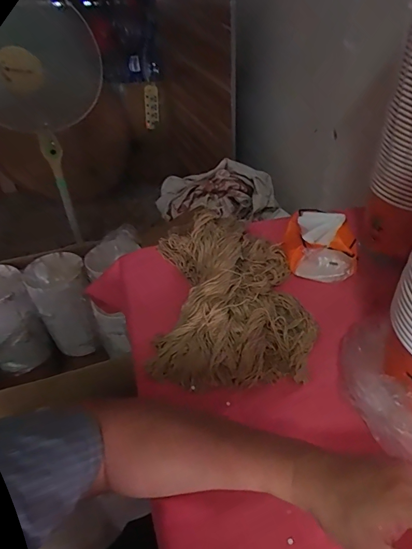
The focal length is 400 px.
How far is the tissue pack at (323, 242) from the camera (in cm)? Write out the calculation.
Endpoints: (281, 245), (357, 245)
True size ~ 13.4 cm
Size in pixels = 357 - 281 = 76 px
Depth = focal length * true size / size in pixels = 400 * 13.4 / 76 = 70.5 cm
